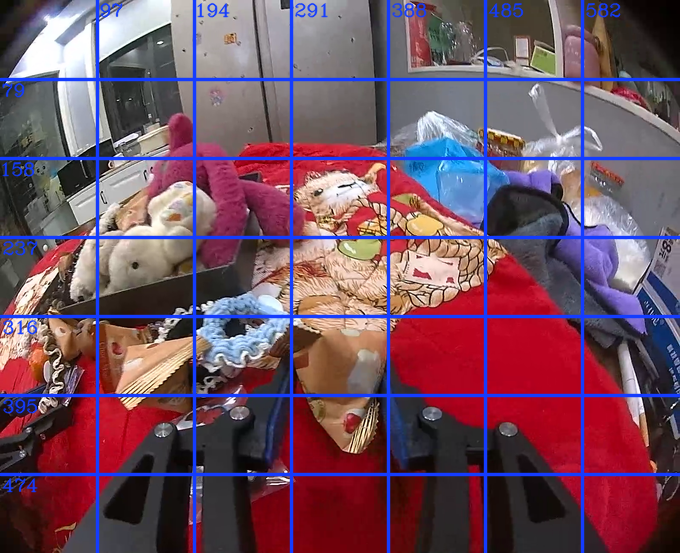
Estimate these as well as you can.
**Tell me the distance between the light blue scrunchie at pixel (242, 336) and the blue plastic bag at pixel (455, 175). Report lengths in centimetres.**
24.3 cm

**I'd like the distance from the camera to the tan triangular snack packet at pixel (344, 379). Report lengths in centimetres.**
9.0 cm

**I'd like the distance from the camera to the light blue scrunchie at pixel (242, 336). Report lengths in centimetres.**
13.2 cm

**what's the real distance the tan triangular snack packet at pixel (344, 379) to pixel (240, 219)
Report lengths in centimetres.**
16.0 cm

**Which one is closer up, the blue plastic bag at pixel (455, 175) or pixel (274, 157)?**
The blue plastic bag at pixel (455, 175)

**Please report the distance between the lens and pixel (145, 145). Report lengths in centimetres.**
121.6 cm

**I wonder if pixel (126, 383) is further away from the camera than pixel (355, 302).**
No

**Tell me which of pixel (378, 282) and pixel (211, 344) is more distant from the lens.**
Pixel (378, 282)

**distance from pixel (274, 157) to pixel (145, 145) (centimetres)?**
160.6 cm

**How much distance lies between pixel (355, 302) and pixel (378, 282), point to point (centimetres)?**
2.5 cm

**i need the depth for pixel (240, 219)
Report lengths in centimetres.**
19.6 cm

